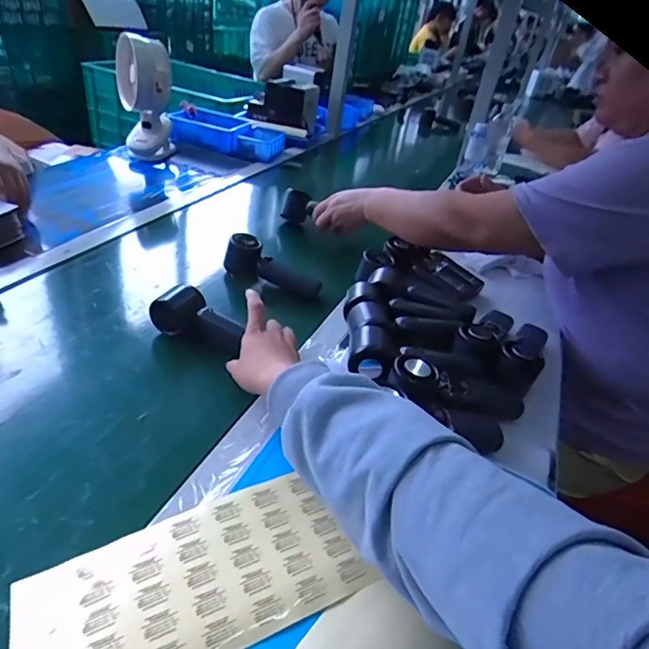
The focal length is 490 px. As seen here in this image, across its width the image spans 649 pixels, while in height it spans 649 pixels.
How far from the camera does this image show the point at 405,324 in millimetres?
653

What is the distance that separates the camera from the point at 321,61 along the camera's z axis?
2232mm

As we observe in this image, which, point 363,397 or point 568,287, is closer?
point 363,397

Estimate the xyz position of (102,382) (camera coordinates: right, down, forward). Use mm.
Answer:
(-257, 67, 564)

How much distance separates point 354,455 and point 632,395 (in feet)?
2.10

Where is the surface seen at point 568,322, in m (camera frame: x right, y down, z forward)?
(0.387, -0.003, 0.772)

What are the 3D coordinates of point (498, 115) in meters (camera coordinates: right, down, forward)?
(0.524, -0.630, 1.469)

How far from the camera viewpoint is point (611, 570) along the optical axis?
0.22 metres

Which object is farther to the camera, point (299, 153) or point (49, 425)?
point (299, 153)

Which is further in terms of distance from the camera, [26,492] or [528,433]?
[528,433]

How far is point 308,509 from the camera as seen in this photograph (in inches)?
17.46

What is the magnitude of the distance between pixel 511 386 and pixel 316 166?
128.0cm

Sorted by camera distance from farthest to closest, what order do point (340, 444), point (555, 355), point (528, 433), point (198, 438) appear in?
1. point (555, 355)
2. point (528, 433)
3. point (198, 438)
4. point (340, 444)

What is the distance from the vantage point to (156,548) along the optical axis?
0.40m

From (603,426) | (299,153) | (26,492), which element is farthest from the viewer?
(299,153)

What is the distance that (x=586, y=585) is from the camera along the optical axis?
0.719 feet

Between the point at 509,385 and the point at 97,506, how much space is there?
476 millimetres

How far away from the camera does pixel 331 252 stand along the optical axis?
0.93 metres

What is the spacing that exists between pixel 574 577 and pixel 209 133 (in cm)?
133.8

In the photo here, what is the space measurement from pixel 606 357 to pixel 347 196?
510mm

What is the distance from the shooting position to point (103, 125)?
1969 mm

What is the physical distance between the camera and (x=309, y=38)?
220.0cm

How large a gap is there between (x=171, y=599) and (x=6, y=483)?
198mm
